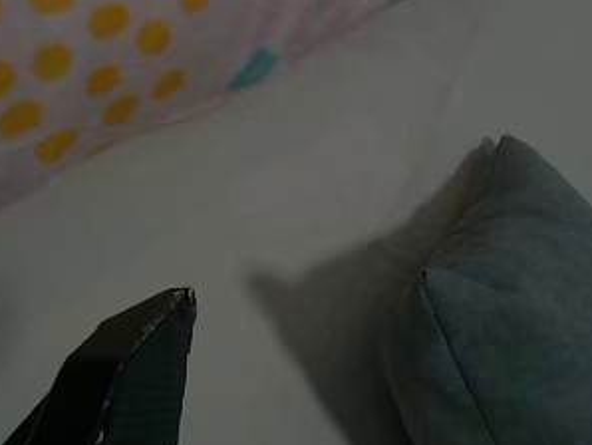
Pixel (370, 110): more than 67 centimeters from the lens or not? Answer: No.
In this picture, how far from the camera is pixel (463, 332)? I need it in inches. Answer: 13.0 inches.
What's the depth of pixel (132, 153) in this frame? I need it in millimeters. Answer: 397 millimeters.
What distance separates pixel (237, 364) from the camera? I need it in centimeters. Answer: 39.5 centimeters.
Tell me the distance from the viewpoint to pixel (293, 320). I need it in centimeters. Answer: 42.5 centimeters.
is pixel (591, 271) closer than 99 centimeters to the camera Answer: Yes.
